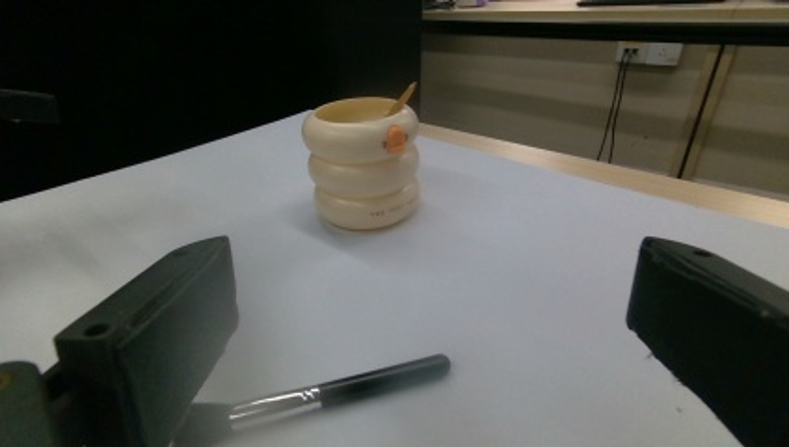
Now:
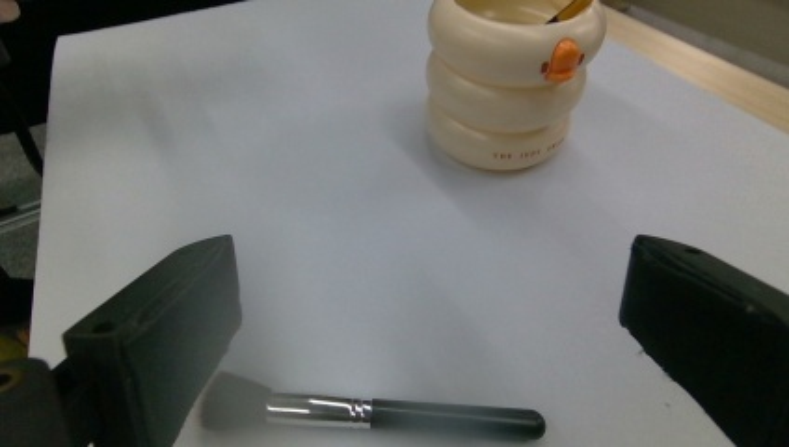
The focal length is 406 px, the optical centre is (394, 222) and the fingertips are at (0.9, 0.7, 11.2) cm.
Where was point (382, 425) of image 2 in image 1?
[330, 401]
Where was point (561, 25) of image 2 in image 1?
[388, 119]
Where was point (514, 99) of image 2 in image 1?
[373, 171]
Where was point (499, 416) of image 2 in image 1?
[414, 365]
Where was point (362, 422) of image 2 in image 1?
[314, 402]
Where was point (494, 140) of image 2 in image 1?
[368, 204]
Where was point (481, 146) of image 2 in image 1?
[360, 211]
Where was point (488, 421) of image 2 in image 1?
[408, 370]
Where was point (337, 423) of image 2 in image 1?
[294, 410]
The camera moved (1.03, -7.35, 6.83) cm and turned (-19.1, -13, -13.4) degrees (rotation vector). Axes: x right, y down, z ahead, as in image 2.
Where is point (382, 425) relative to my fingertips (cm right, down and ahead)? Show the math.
Same point in image 1: (330, 401)
Lens distortion: small
Corrected for the turn = (330, 401) rotated by (19.1, 13, 13.4) degrees = (403, 247)
Disparity in y = 247 − 425 = -178 px
Pixels from centre = 247 − 222 = 25 px
Depth = (focal length × move down − pixels from centre × move ahead) / disparity = (406 × (-7.35) − 25 × 6.83) / (-178) = (-2984.1 − 170.75) / (-178) = -3154.85 / (-178) = 17.7 cm
Right of the camera = (x − centre x) × depth / focal length = (382 − 394) × 17.7 / 406 = -0.5 cm
Down from the camera = (y − centre y) × depth / focal length = (425 − 222) × 17.7 / 406 = 8.8 cm
From the fingertips = (right, down, depth) − fingertips = (-0.5, 8.8, 17.7) − (0.9, 0.7, 11.2) = (-1.4, 8.1, 6.5) cm
Would the fingertips close on that exact spot? no
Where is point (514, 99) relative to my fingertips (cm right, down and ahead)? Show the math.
Same point in image 1: (373, 171)
Lens distortion: small
Corrected for the turn = (373, 171) rotated by (19.1, 13, 13.4) degrees = (500, 28)
Disparity in y = 28 − 99 = -71 px
Pixels from centre = 28 − 222 = -194 px
Depth = (focal length × move down − pixels from centre × move ahead) / disparity = (406 × (-7.35) − (-194) × 6.83) / (-71) = (-2984.1 − (-1325.02)) / (-71) = -1659.08 / (-71) = 23.4 cm
Right of the camera = (x − centre x) × depth / focal length = (514 − 394) × 23.4 / 406 = 6.9 cm
Down from the camera = (y − centre y) × depth / focal length = (99 − 222) × 23.4 / 406 = -7.1 cm
From the fingertips = (right, down, depth) − fingertips = (6.9, -7.1, 23.4) − (0.9, 0.7, 11.2) = (6.0, -7.8, 12.2) cm
Would the fingertips close on that exact spot? no
